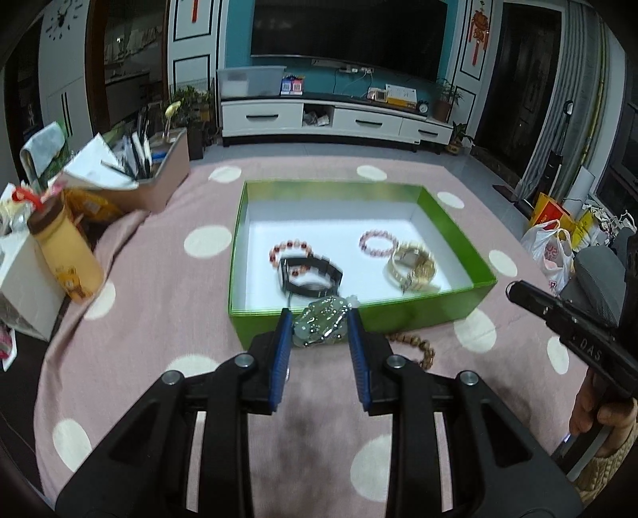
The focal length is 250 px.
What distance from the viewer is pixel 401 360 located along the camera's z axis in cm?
7.7

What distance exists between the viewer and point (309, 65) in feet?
5.192

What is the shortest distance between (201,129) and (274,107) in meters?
0.536

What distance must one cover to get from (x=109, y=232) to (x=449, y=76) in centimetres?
277.6

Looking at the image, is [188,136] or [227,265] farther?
[188,136]

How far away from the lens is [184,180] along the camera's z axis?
0.441m

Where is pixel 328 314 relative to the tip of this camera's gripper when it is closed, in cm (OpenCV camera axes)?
(0.5, -0.3, -0.7)

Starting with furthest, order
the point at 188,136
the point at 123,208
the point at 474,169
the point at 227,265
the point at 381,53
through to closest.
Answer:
the point at 474,169 → the point at 381,53 → the point at 188,136 → the point at 123,208 → the point at 227,265

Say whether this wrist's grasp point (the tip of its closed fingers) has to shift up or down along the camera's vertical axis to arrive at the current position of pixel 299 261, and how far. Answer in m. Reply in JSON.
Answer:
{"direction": "up", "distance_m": 0.023}

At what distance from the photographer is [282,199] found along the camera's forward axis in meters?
0.338

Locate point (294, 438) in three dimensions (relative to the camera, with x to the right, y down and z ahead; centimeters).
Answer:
(-2.1, 16.0, 16.4)

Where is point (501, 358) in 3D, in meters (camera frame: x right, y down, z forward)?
(0.232, 0.135, 0.226)

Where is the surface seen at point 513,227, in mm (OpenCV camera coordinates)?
(1376, -174, 1323)

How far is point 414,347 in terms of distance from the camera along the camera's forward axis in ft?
0.787

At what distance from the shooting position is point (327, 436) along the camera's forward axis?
0.551 ft

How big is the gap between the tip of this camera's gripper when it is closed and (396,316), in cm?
11.3

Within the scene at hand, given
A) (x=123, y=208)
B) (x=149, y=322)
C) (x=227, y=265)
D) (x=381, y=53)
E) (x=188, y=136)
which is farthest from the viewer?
(x=381, y=53)

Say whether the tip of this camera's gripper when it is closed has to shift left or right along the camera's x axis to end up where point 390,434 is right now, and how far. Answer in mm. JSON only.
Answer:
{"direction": "right", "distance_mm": 65}

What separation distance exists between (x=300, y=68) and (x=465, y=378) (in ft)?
7.139

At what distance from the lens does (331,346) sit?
23.5 cm

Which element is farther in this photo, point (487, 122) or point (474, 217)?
point (487, 122)

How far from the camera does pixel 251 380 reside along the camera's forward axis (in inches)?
2.81

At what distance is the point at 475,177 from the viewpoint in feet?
6.167

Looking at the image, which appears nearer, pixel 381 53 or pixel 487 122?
pixel 381 53

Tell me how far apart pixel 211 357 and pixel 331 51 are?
214.1cm

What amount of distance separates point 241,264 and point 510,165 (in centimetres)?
299.6

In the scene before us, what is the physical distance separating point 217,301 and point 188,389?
0.204m
